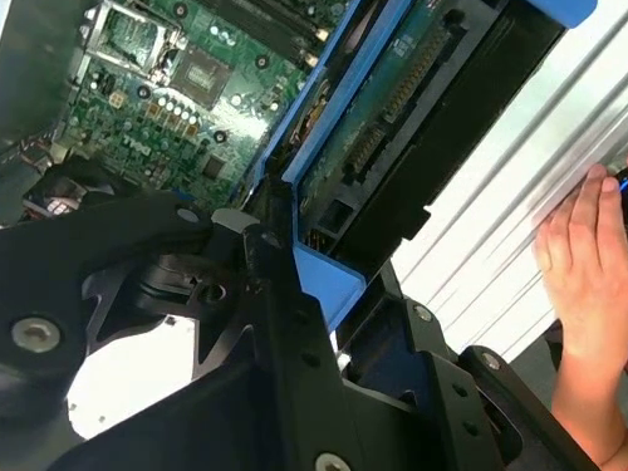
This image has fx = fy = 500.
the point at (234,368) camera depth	0.082 m
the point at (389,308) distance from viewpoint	0.129 m
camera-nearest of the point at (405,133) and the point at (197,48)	The point at (405,133)
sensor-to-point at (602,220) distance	0.460 m
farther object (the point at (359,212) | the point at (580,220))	The point at (580,220)
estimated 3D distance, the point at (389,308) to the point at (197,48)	0.349 m
